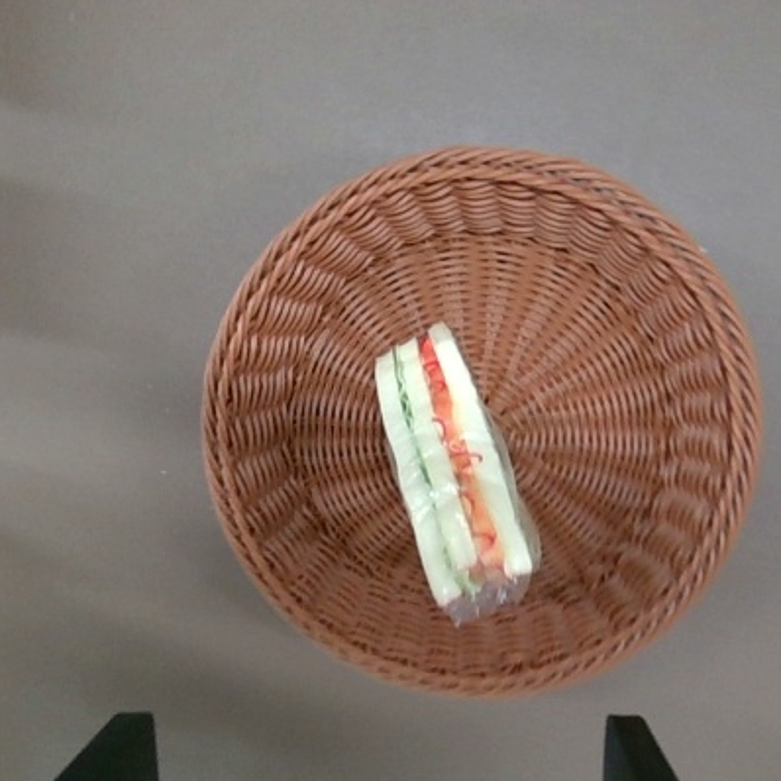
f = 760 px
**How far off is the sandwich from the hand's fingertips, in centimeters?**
20.5cm

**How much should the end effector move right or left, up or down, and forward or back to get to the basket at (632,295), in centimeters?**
Right 11.7cm, up 11.0cm, forward 27.0cm

